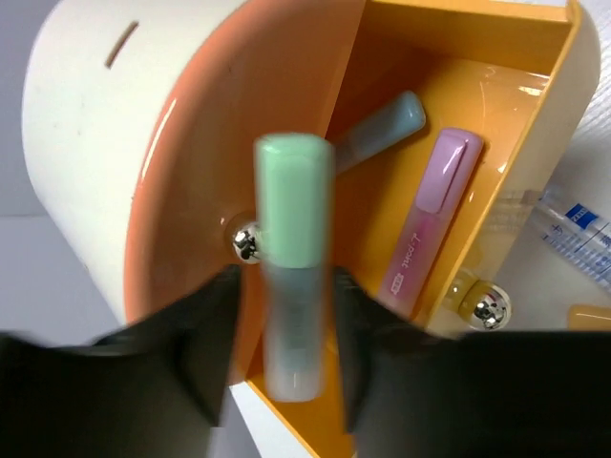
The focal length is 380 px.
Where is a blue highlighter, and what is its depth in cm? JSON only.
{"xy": [402, 116], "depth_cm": 20.4}
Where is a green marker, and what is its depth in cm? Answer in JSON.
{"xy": [296, 172], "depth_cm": 11.8}
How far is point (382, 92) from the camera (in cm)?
21.7
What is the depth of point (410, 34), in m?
0.182
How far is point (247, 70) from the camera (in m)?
0.128
